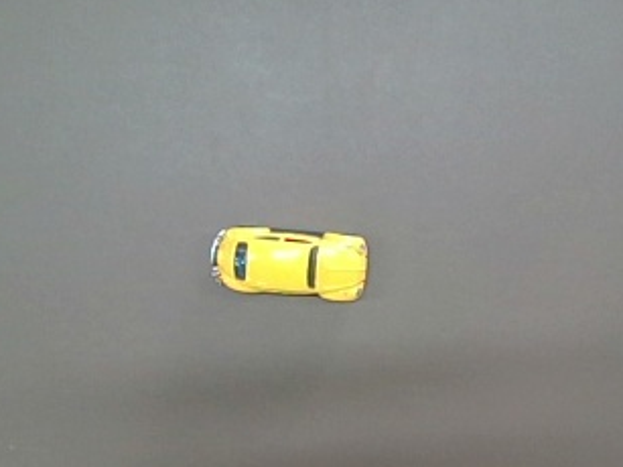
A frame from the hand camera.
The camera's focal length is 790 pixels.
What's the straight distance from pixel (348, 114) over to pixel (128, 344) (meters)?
That's roughly 0.232 meters.
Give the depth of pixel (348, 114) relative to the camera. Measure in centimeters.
Roughly 57.2 centimeters.
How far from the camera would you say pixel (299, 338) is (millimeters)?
583 millimeters.
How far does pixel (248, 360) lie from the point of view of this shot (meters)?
Close to 0.584 meters.
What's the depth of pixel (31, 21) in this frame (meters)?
Pixel (31, 21) sits about 0.575 meters away.
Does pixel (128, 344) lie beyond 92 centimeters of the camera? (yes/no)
No
